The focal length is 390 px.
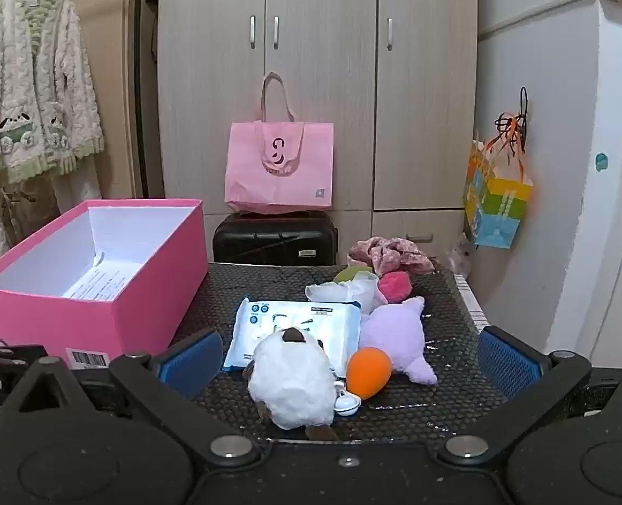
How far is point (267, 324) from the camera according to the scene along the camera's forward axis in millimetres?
402

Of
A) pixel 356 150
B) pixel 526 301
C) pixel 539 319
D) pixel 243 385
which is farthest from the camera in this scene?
pixel 356 150

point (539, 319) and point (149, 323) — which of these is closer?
point (149, 323)

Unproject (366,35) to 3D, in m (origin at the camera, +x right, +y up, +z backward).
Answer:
(0.163, 0.682, -1.116)

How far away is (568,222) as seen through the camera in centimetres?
72.6

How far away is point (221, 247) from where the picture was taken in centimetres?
114.0

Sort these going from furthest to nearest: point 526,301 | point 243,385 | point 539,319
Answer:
point 526,301 > point 539,319 > point 243,385

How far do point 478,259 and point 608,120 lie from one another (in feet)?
2.419

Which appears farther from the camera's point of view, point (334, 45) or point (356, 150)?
point (356, 150)

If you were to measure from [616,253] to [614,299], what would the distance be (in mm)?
124

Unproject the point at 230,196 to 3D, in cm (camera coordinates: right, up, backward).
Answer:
(-23.6, 16.4, -115.3)

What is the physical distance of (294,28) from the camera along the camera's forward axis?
110.0 cm

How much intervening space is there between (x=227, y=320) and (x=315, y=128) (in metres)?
0.817

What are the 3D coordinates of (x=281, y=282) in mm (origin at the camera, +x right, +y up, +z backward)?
(-43, -43, -571)

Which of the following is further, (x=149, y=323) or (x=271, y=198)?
(x=271, y=198)

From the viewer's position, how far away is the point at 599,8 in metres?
0.510

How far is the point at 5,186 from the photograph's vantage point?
0.912m

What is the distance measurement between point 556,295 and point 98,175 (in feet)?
5.064

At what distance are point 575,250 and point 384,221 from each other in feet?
2.400

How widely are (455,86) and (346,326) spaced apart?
1.102 m

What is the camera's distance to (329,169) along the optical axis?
3.767 ft

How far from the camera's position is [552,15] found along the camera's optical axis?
2.273ft

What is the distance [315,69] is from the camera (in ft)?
3.789
